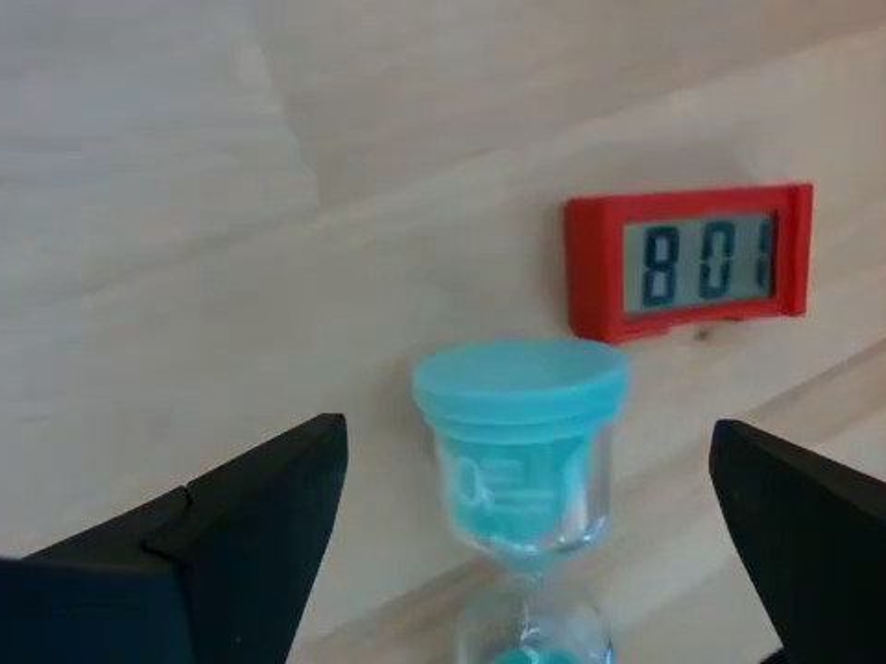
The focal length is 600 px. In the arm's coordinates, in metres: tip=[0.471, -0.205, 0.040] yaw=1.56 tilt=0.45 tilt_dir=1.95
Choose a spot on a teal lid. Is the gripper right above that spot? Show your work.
Teal lid: pixel (512, 380)
Spot straight below the gripper: (508, 430)
Error right in the image ≈ 0.004 m
Error up in the image ≈ 0.007 m
Image right, in the arm's axes = (cos(yaw), sin(yaw)) = (cos(1.56), sin(1.56)) = (0.011, 1.000)
Image up, in the arm's axes = (-sin(yaw), cos(yaw)) = (-1.000, 0.011)
Move = error right × image right + error up × image up = 0.004 × (0.011, 1.000) + 0.007 × (-1.000, 0.011) = (-0.007, 0.004) m
New position = tip + move = (0.471, -0.205) + (-0.007, 0.004) = (0.464, -0.201) m
Length of the move = √((-0.007)² + 0.004²) = 0.008 m
Lined up (within 0.02 m)? 0.008 < 0.02, so yes
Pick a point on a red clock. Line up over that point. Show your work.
Red clock: pixel (689, 257)
Spot straight below the gripper: (508, 430)
Error right in the image ≈ 0.058 m
Error up in the image ≈ 0.031 m
Image right, in the arm's axes = (cos(yaw), sin(yaw)) = (cos(1.56), sin(1.56)) = (0.011, 1.000)
Image up, in the arm's axes = (-sin(yaw), cos(yaw)) = (-1.000, 0.011)
Move = error right × image right + error up × image up = 0.058 × (0.011, 1.000) + 0.031 × (-1.000, 0.011) = (-0.030, 0.058) m
New position = tip + move = (0.471, -0.205) + (-0.030, 0.058) = (0.441, -0.147) m
Length of the move = √((-0.030)² + 0.058²) = 0.065 m
Lined up already (within 0.02 m)? 0.065 ≥ 0.02, so no
